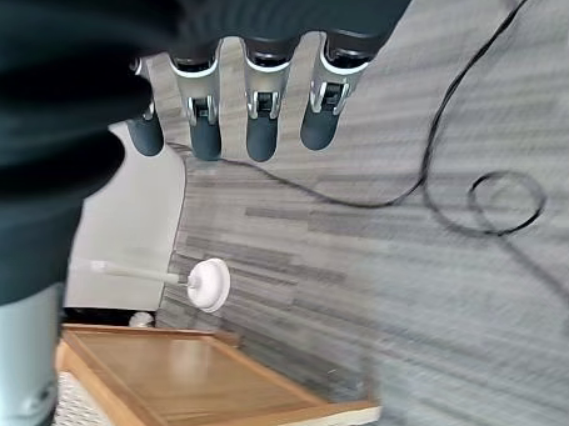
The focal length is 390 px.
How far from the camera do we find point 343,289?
2.331 feet

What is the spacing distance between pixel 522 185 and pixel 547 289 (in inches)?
5.57

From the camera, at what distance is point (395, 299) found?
25.61 inches

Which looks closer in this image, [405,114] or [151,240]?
[405,114]

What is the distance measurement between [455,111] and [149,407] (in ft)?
2.00

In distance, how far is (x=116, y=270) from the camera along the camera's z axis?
77.4cm

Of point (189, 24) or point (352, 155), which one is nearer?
point (189, 24)

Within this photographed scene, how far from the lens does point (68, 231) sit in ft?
0.22

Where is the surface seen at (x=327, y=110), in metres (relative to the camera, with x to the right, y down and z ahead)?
(0.016, -0.040, 0.165)

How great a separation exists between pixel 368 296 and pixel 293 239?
201mm

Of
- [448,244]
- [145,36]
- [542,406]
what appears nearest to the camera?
[145,36]

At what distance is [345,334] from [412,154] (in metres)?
0.32

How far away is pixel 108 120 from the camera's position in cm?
6.2

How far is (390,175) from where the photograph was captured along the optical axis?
71.2cm

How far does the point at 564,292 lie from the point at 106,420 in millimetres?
553

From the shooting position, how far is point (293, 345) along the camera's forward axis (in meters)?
0.75

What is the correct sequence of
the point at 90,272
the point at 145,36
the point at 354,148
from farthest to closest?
the point at 90,272 → the point at 354,148 → the point at 145,36

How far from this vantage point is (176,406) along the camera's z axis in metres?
0.42

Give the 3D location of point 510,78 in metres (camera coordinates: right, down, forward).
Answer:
(0.318, -0.190, 0.634)

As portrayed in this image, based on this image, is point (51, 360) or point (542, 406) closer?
point (51, 360)

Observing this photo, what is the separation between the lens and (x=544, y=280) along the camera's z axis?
54.4 cm

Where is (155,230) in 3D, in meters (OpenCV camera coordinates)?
(-0.353, 0.047, 1.040)

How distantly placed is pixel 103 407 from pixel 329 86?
38.8 centimetres
